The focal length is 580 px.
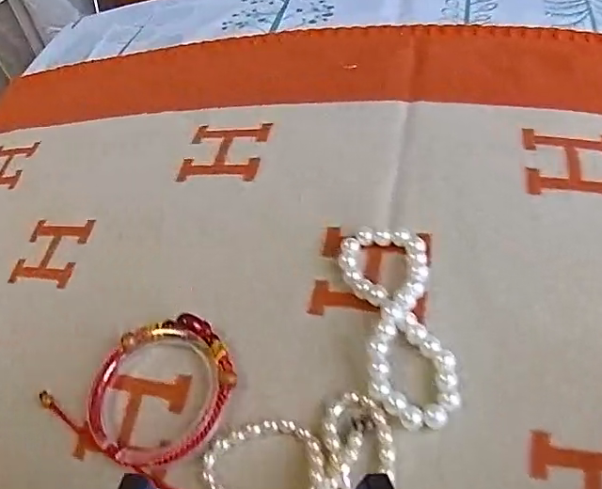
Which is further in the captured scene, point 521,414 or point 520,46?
point 520,46

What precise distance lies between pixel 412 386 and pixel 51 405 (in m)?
0.15

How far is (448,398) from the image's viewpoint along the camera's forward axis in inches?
7.27

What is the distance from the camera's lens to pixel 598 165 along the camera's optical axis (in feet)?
0.78

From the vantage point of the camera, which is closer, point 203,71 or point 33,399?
point 33,399

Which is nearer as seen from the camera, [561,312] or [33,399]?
[561,312]

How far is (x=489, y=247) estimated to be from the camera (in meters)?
0.22

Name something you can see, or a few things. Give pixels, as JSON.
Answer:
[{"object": "red cord bracelet", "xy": [159, 397]}, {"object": "pearl bracelet", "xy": [399, 331]}]

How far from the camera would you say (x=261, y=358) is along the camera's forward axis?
0.711 feet

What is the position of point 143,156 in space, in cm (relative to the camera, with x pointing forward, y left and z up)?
(32.0, 8.9, 5.2)

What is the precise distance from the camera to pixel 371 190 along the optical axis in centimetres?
25.7

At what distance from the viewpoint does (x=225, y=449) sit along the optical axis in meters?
0.20

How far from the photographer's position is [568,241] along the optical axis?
0.710 ft

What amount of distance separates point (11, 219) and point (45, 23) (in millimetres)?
958

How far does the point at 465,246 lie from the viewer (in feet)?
0.74

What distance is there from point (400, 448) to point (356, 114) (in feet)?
0.58

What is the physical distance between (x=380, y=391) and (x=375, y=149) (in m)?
0.13

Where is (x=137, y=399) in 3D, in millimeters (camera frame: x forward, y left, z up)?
(219, 66, -61)
